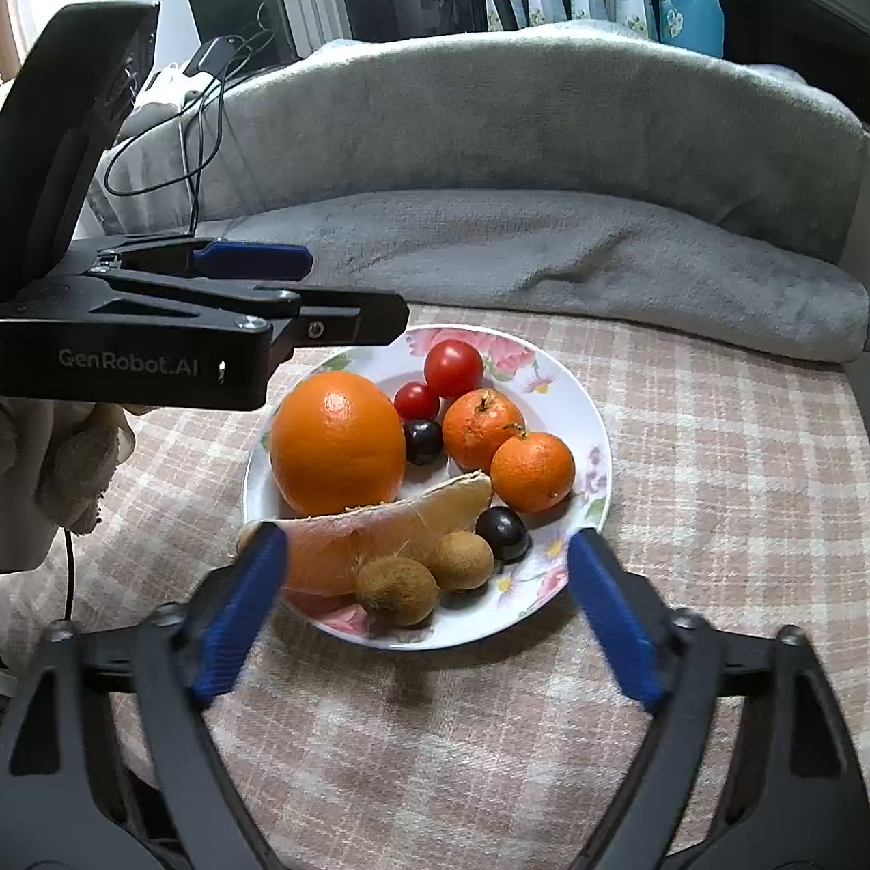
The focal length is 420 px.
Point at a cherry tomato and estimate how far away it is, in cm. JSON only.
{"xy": [453, 365], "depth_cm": 21.3}
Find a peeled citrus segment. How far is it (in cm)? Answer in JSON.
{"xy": [327, 547], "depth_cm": 15.2}
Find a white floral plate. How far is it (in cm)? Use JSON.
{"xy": [555, 405], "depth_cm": 20.6}
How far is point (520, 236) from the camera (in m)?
0.275
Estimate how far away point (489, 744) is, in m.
0.133
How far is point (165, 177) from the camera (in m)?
0.340
